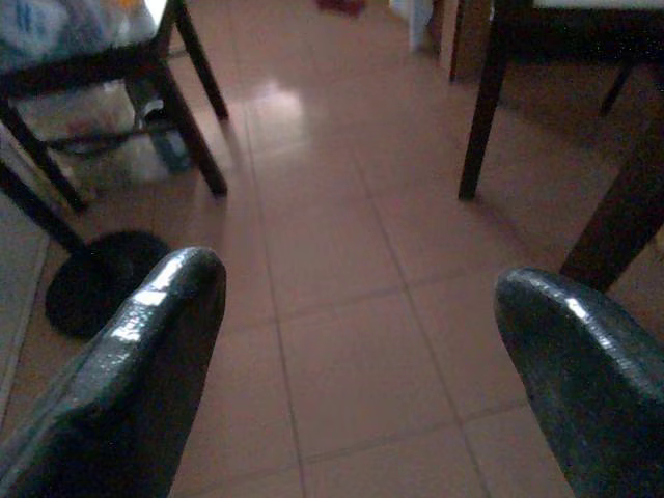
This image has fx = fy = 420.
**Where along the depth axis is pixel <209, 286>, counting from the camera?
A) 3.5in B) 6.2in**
A

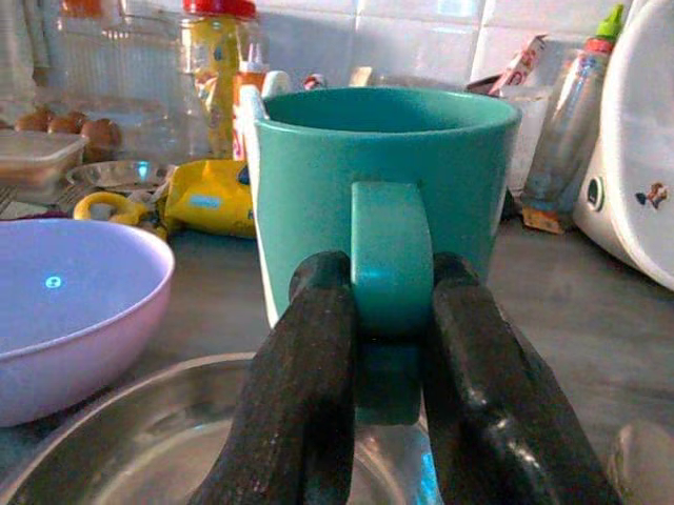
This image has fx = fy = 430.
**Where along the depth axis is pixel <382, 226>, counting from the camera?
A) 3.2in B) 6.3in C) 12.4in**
A

